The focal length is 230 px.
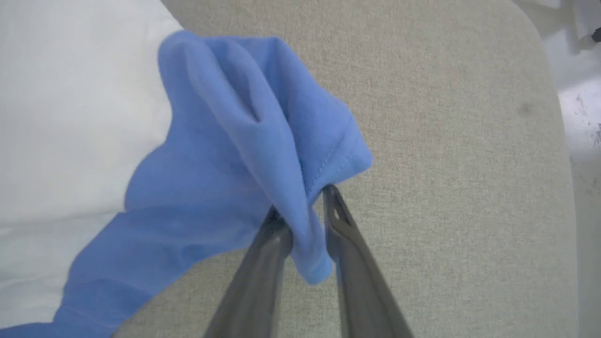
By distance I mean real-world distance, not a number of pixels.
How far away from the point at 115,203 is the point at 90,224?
0.068 feet

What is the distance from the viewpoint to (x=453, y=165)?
0.618ft

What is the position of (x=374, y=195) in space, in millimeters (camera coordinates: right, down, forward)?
(54, 20, 167)

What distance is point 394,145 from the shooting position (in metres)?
0.179

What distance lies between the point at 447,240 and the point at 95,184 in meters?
0.225

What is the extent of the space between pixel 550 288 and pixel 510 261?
56 millimetres

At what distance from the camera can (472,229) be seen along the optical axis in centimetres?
18.2

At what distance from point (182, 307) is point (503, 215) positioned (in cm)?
24.9

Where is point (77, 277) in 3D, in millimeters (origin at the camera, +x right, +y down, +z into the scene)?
(-118, 58, 117)

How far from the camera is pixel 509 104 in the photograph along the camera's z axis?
0.711 ft

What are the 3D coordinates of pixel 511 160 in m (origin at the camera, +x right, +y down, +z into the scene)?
(0.190, -0.007, 0.204)

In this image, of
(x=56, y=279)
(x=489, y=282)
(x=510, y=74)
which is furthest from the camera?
(x=510, y=74)

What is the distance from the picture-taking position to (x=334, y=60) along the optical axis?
0.182 meters

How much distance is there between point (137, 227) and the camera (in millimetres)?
120

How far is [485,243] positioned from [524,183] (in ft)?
0.242

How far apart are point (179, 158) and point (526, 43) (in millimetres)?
364

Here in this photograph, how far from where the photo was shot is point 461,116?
0.200 meters

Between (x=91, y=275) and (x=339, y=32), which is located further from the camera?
(x=339, y=32)

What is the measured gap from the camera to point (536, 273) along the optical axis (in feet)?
0.626

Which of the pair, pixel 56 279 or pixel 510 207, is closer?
pixel 56 279

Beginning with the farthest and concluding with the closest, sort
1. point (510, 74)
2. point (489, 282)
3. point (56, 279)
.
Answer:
point (510, 74) > point (489, 282) > point (56, 279)

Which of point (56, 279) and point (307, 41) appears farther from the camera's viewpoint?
point (307, 41)

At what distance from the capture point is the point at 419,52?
0.204 meters
